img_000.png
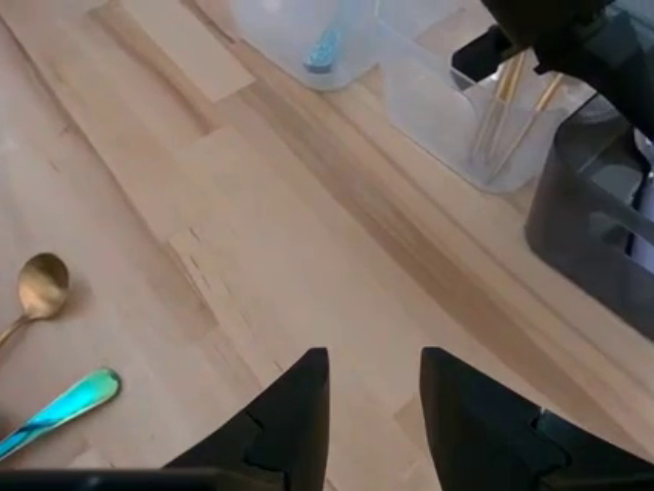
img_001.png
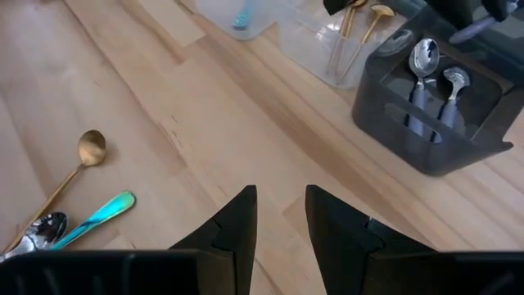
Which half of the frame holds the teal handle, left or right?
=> Left
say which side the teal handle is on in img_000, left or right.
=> Left
